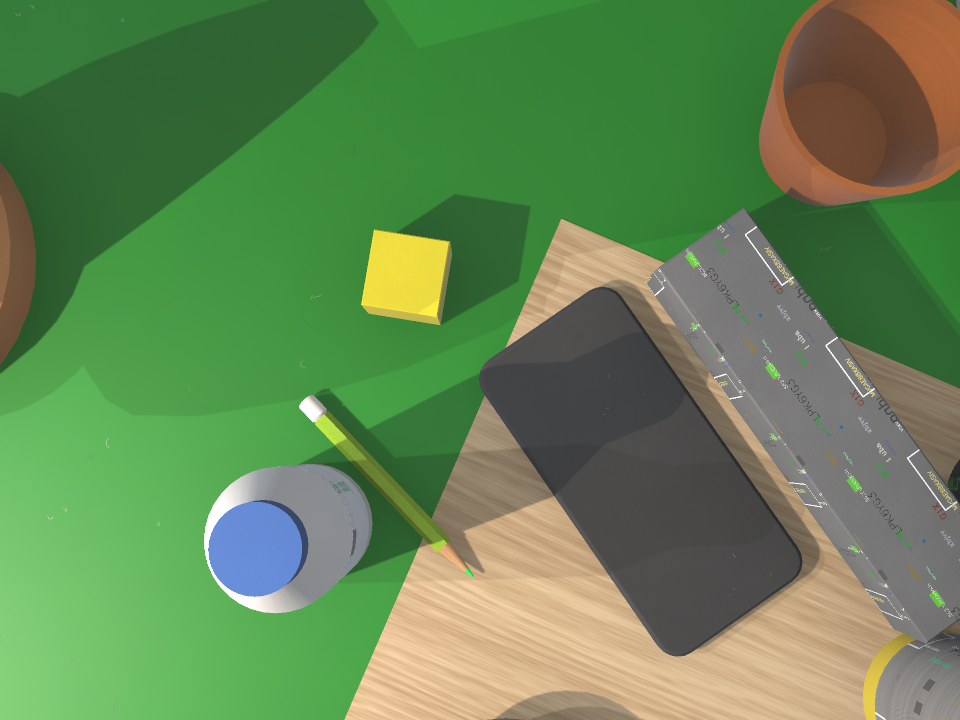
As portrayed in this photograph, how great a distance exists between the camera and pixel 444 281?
47.1 centimetres

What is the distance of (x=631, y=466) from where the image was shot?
481 mm

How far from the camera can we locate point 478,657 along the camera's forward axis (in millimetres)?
483

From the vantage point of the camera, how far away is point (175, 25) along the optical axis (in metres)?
0.51

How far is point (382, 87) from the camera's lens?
0.50 metres

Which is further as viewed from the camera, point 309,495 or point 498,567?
point 498,567

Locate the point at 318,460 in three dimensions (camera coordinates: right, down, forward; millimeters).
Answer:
(-69, 43, 490)

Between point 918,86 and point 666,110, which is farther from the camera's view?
point 666,110

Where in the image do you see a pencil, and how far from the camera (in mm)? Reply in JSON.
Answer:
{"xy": [382, 480], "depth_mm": 481}

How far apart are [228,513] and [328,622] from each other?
5.31 inches

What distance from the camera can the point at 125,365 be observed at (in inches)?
19.42

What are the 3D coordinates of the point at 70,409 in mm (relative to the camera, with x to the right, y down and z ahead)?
(-176, 21, 492)

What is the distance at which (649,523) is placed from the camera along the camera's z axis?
479 mm

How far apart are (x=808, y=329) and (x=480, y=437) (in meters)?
0.14

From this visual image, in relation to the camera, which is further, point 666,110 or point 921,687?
point 666,110

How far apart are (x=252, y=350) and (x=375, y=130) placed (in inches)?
4.32

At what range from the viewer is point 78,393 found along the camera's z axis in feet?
1.61

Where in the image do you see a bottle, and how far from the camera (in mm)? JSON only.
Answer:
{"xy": [286, 535], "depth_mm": 365}
